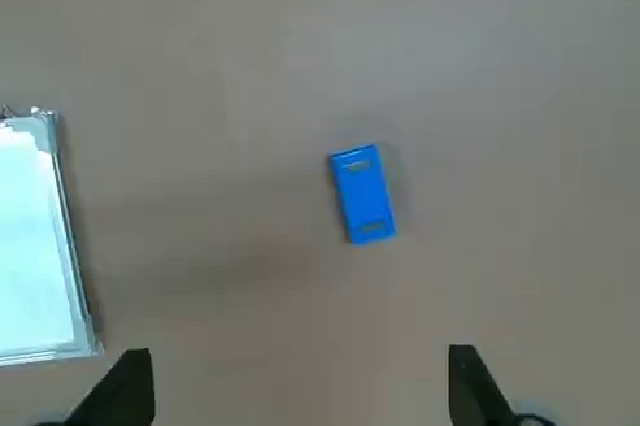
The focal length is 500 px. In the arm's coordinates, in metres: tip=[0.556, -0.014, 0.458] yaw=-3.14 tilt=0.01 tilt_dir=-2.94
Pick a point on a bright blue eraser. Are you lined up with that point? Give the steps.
Bright blue eraser: at (361, 194)
Going straight down, the gripper lands at: (321, 177)
Gap right in the picture ≈ 0.045 m
Gap up in the picture ≈ -0.016 m
Picture right, in the arm's axes = (cos(yaw), sin(yaw)) = (cos(-3.14), sin(-3.14)) = (-1.000, -0.002)
Picture up, in the arm's axes = (-sin(yaw), cos(yaw)) = (0.002, -1.000)
Move = gap right * picture right + gap up * picture up = 0.045 * (-1.000, -0.002) + (-0.016) * (0.002, -1.000) = (-0.045, 0.016) m
Target = tip + move = (0.556, -0.014) + (-0.045, 0.016) = (0.511, 0.002) m
Length of the move = sqrt((-0.045)^2 + 0.016^2) = 0.048 m
Lined up (within 0.02 m)? 0.048 >= 0.02, so no
